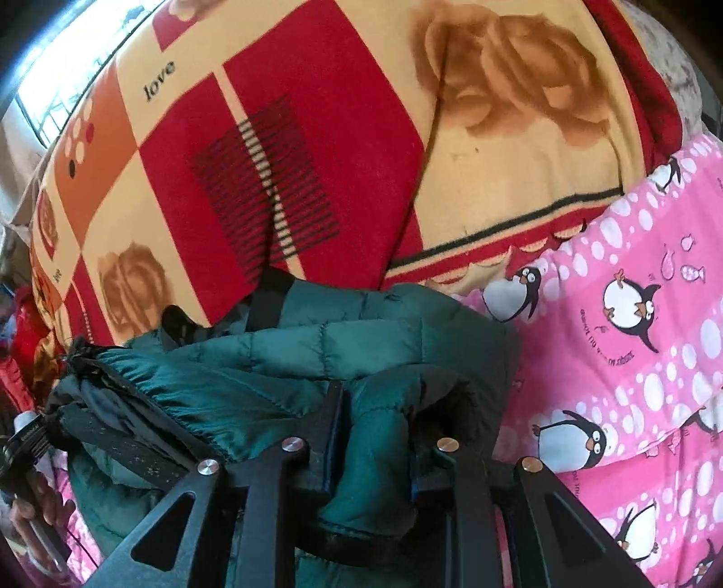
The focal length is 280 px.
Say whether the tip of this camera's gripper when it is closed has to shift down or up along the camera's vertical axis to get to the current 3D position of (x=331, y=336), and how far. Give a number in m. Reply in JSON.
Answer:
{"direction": "up", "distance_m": 0.028}

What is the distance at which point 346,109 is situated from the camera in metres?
0.17

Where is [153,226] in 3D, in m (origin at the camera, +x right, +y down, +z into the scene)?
(-0.233, -0.104, 0.231)

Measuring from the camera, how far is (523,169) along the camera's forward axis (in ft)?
0.55

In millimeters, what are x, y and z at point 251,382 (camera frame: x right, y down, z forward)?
(-64, 35, 147)

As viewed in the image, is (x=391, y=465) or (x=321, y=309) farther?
(x=321, y=309)

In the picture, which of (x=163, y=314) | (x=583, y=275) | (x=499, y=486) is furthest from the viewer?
(x=163, y=314)

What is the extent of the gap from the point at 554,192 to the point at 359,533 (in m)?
0.24

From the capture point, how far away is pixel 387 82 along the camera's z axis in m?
0.15

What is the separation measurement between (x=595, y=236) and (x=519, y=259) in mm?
66

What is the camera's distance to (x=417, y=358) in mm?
131

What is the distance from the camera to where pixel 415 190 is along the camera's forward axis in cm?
19.0

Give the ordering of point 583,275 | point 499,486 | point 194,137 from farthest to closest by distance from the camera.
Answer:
point 194,137 → point 583,275 → point 499,486

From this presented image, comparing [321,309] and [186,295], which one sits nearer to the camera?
[321,309]

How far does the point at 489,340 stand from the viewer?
0.14m

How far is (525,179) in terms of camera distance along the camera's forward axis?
0.17 metres

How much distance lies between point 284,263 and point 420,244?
0.374 feet

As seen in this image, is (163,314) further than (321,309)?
Yes

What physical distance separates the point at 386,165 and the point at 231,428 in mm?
201

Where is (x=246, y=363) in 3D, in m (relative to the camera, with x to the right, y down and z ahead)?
(-0.075, 0.028, 0.165)

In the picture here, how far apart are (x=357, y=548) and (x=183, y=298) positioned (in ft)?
0.96

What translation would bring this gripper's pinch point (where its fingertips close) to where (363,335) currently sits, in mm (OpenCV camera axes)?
(-2, -29, 17)

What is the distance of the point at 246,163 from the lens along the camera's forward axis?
197mm

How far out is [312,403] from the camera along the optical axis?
139 mm

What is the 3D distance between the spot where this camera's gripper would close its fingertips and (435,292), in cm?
8.5

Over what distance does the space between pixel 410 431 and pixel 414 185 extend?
0.563ft

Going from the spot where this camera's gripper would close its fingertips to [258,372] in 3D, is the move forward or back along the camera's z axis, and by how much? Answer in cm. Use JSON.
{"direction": "forward", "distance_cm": 3.3}
